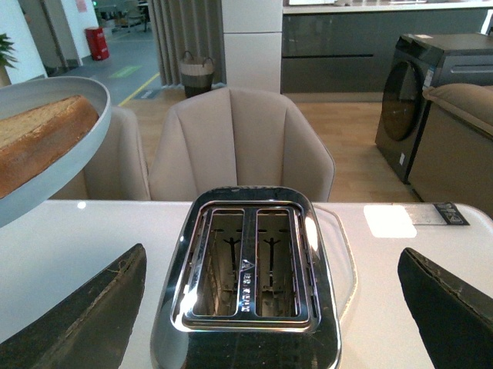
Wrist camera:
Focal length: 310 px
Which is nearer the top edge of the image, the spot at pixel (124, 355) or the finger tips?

The finger tips are nearer the top of the image than the spot at pixel (124, 355).

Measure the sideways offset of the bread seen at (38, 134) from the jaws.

The horizontal offset in the image from the tool tip to the bread seen at (38, 134) is 12.4 cm left.

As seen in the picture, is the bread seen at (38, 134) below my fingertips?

No.

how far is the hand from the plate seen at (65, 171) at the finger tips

Straight-line range from the fingertips to the plate seen at (65, 171): 14.7 cm.

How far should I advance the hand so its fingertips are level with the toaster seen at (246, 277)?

The forward distance from the fingertips along the gripper's pointing direction to the toaster seen at (246, 277) is 12.7 cm.

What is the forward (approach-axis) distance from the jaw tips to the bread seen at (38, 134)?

The fingertips would draw even with the bread seen at (38, 134) after a forward move of 8.6 cm.

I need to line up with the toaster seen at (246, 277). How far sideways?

I need to move sideways to line up with the toaster seen at (246, 277), and the move is 0.8 cm left.

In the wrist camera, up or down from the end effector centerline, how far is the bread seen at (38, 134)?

The TCP, moving up or down in the tool frame to center on the bread seen at (38, 134), needs to go 1.0 cm up.

